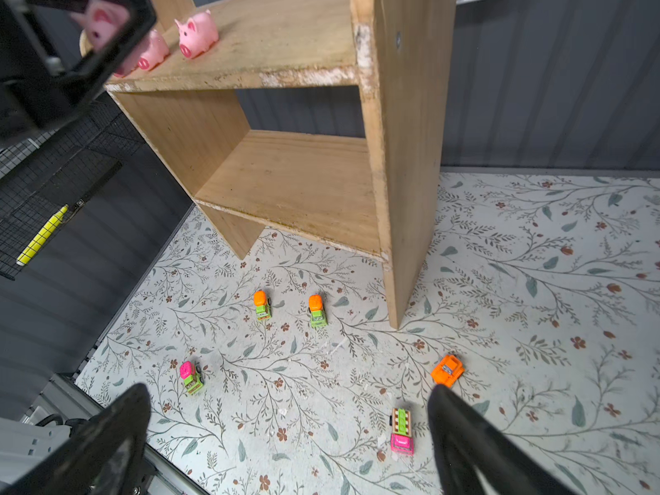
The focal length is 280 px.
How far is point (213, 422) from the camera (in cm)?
50.2
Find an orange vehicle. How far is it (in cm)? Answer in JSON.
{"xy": [449, 369], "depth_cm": 40.5}
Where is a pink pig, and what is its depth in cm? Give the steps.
Pixel: (200, 31)
Opposite edges: (179, 40), (216, 28)
Span in the image = sqrt((216 - 179)^2 + (40 - 28)^2) = 39 px
True span: about 4.1 cm
Depth = focal length * true span / span in the image = 280 * 4.1 / 39 = 29.4 cm
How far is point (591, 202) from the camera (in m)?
0.501
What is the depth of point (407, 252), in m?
0.384
